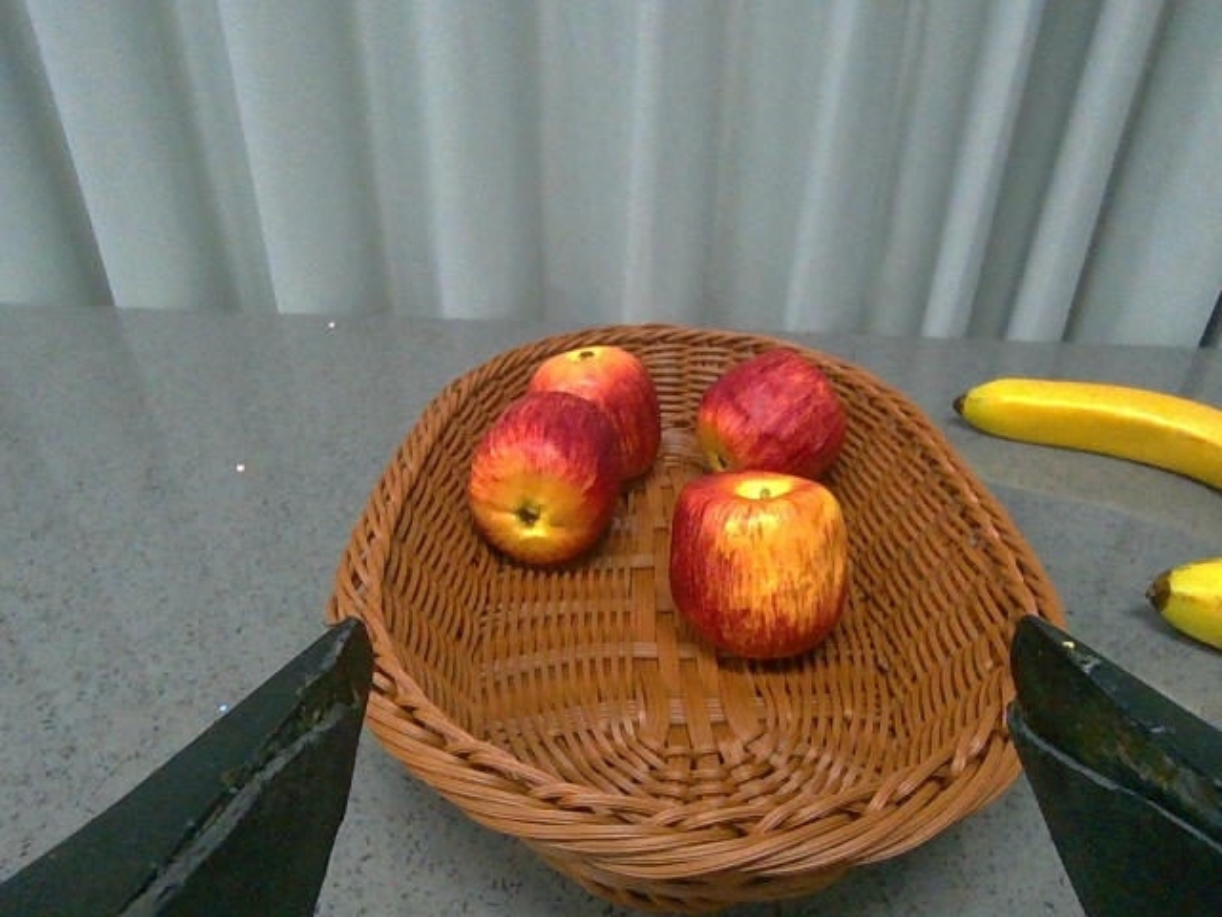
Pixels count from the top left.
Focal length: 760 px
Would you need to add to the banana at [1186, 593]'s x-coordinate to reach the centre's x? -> no
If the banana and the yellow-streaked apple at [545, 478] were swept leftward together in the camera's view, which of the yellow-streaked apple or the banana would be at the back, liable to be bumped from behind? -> the banana
